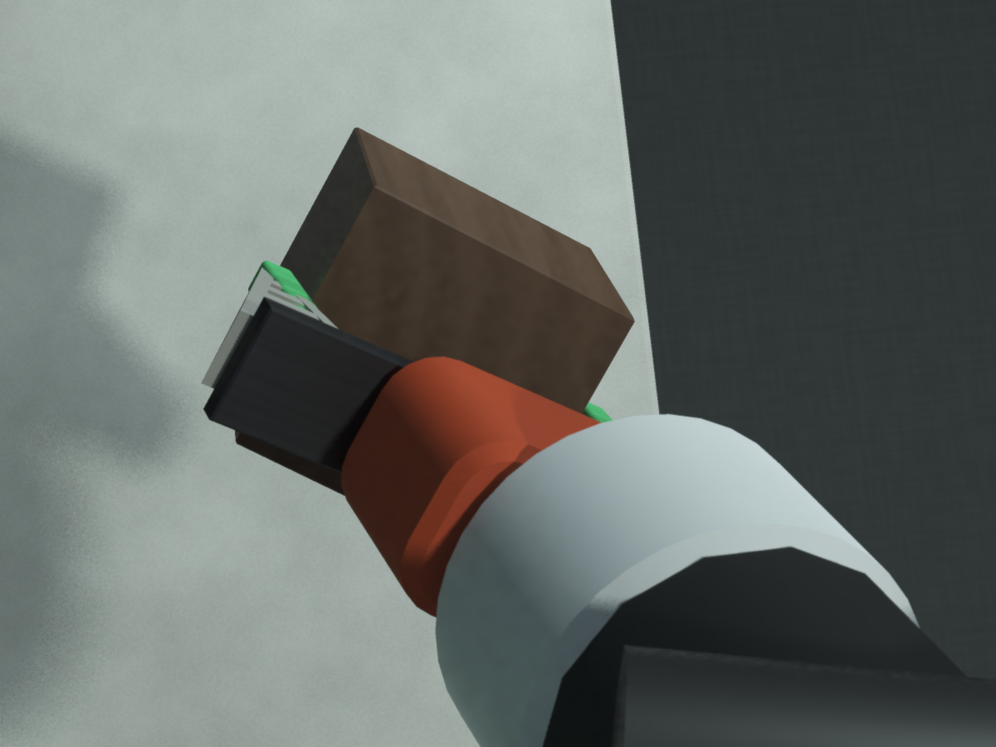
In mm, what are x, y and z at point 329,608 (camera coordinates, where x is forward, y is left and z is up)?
(835, 52, -73)

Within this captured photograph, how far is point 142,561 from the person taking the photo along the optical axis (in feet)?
2.75

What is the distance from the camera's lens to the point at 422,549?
1.492 feet

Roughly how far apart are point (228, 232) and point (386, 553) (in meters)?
0.41

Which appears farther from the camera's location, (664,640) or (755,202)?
(755,202)

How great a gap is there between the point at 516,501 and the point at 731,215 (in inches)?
48.24

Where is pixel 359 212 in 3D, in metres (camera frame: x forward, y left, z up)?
(0.535, 0.027, 0.032)

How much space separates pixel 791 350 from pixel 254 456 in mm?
826

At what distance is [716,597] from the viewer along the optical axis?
1.322 feet

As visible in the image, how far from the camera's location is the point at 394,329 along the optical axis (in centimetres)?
54.2

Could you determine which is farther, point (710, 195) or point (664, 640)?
point (710, 195)

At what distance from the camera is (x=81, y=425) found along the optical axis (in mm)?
850

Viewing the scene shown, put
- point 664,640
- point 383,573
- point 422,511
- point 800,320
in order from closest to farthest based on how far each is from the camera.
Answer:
point 664,640 < point 422,511 < point 383,573 < point 800,320

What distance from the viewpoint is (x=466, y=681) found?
442 mm

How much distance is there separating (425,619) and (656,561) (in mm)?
426

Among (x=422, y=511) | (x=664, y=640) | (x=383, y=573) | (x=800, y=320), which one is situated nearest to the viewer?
(x=664, y=640)

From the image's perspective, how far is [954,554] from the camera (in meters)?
1.60

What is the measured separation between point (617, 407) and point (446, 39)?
5.32 inches

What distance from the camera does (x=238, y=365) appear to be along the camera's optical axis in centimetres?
47.9

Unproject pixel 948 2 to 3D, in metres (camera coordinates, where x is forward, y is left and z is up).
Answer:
(1.692, -0.281, 0.231)

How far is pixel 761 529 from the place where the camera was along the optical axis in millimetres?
417

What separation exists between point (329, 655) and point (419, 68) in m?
0.19
